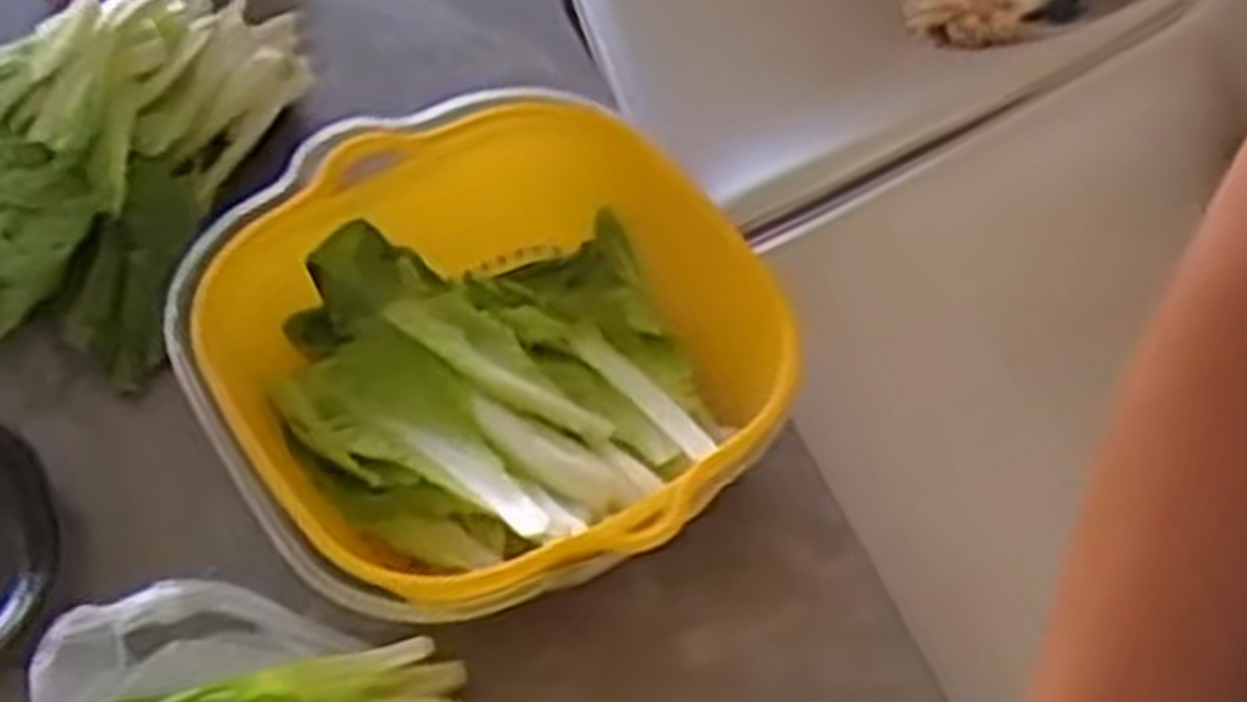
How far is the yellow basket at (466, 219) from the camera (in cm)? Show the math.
Opposite edges: (265, 531), (689, 176)
Physical span ~ 24.2 cm
Span in pixels = sqrt((689 - 265)**2 + (531 - 176)**2) = 553 px
Focal length ~ 1530 px
Distance from the camera = focal length * physical span / span in pixels = 1530 * 24.2 / 553 = 67.0 cm
